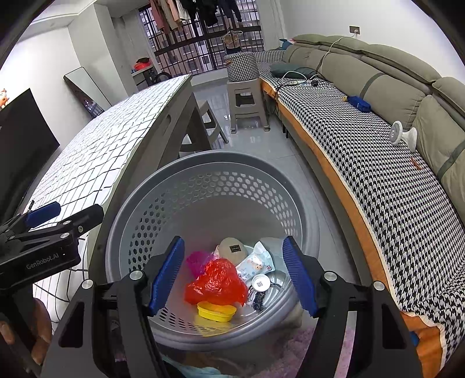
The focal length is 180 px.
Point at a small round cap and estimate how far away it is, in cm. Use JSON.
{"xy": [260, 282], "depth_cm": 34.8}
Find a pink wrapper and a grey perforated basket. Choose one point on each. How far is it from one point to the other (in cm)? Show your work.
Pink wrapper: pixel (196, 262), depth ~ 39.1 cm
Grey perforated basket: pixel (203, 186), depth ~ 30.9 cm
Gap across the image ~ 17.2 cm
Depth gap = 39.1 - 30.9 = 8.2 cm
Distance = sqrt(gap across the image**2 + depth gap**2) = sqrt(17.2**2 + 8.2**2) = 19.1 cm
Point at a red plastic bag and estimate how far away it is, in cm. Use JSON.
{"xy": [216, 283], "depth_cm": 28.4}
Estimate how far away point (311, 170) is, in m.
1.14
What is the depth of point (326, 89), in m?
1.01
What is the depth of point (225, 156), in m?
0.26
